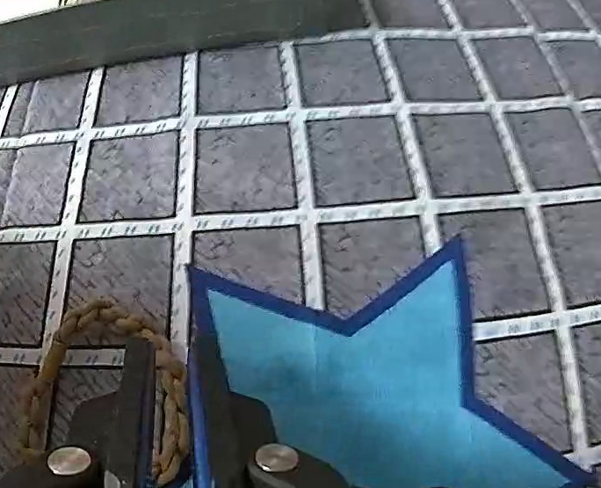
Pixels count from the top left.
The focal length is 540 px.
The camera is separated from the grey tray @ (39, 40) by 182 mm.
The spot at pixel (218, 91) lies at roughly 196 mm from the camera.
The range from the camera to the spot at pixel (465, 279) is 162 mm.
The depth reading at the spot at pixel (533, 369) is 149 mm.
